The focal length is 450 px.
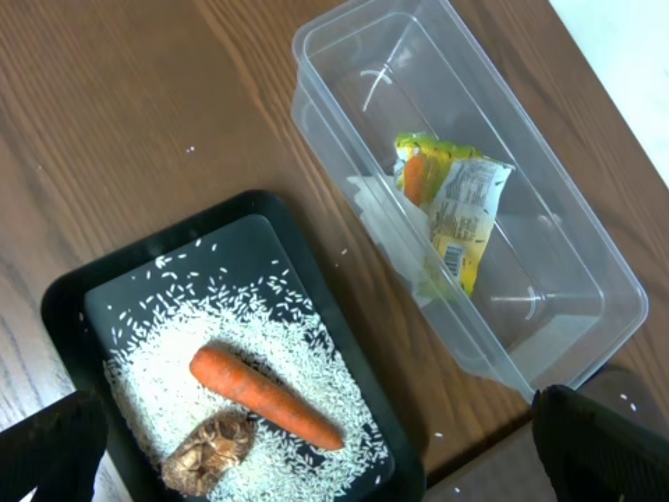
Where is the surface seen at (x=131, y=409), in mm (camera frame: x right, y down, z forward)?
(-153, 119, 334)

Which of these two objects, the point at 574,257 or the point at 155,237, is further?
the point at 574,257

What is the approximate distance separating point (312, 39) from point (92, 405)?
296 mm

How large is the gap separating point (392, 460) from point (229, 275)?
206 millimetres

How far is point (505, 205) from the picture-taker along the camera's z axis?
1.355ft

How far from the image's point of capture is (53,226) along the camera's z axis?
0.345 metres

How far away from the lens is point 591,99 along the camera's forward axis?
49.8 cm

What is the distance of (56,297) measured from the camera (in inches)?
12.17

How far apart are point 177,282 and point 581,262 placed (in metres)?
0.331

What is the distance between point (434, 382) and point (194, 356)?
0.680ft

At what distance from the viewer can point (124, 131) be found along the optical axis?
37.0 cm

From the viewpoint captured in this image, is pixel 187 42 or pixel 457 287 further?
pixel 187 42

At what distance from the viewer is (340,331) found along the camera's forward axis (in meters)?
0.379

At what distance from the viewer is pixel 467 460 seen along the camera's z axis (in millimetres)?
397

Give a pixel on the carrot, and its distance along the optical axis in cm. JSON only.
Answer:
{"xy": [262, 395], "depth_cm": 33.6}

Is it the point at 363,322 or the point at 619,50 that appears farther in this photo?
the point at 619,50

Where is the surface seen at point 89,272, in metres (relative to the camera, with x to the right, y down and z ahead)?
(-0.179, 0.016, 0.323)

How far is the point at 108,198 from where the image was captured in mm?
358
